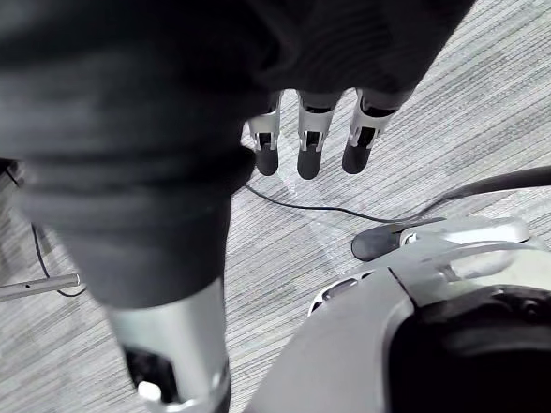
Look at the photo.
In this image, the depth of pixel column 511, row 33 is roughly 54.7 centimetres.
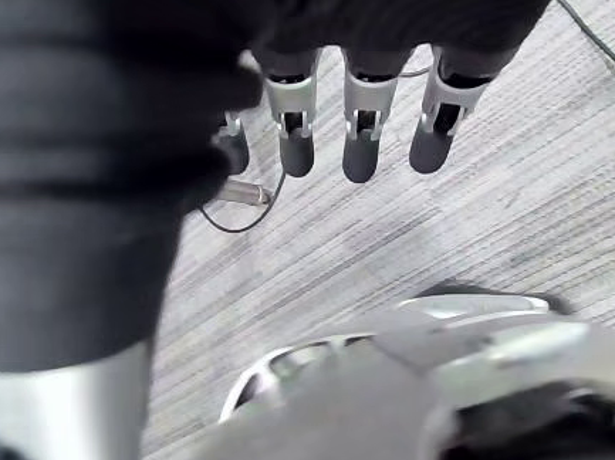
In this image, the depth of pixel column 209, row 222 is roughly 76.4 centimetres.
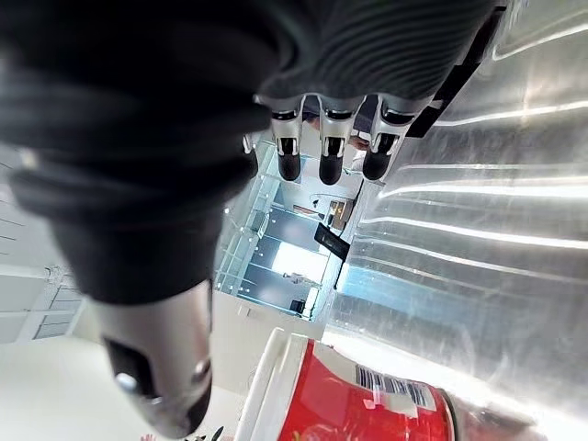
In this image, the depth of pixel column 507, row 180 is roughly 15.3 centimetres.
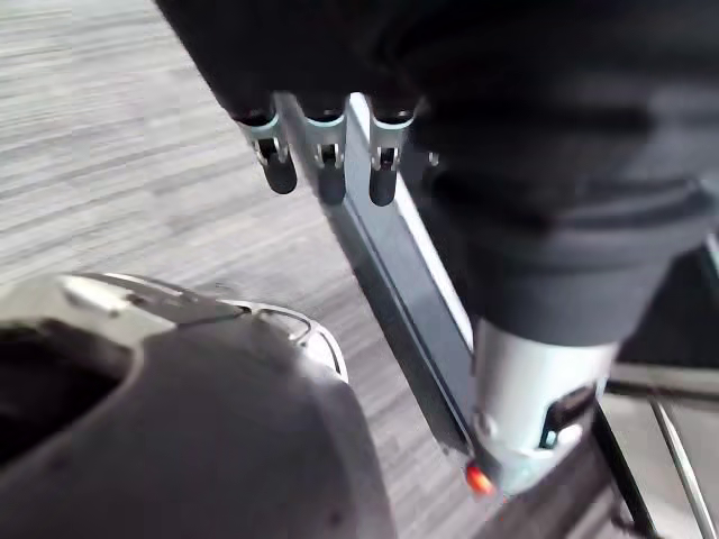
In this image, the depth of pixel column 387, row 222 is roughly 51.7 centimetres.
